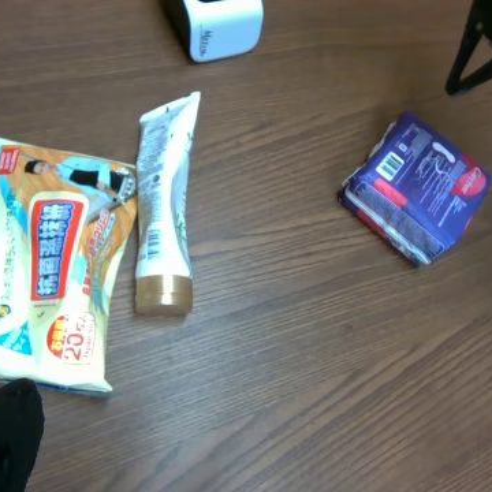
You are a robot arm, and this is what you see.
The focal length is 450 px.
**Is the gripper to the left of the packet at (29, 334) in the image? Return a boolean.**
false

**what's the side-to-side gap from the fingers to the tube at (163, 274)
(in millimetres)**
83 mm left, roughly.

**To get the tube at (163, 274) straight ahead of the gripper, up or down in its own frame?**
It's down.

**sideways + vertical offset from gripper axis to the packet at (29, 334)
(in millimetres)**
You'd move 177 mm left and 132 mm down.

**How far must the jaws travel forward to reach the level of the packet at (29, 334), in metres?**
Approx. 0.20 m.

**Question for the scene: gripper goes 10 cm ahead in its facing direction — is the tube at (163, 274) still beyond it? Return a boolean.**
true

